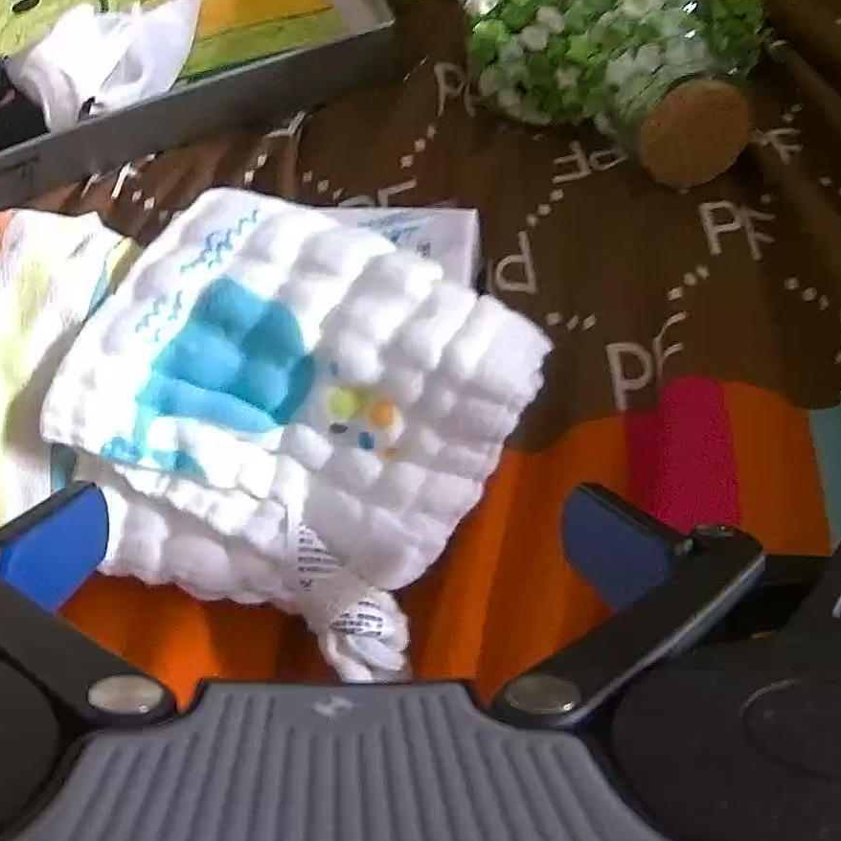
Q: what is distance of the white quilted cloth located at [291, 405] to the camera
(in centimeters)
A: Approximately 18.4 centimeters.
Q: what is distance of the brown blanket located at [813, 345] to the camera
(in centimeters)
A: Approximately 18.7 centimeters.
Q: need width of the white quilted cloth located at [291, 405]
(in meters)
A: Just about 0.114 meters.
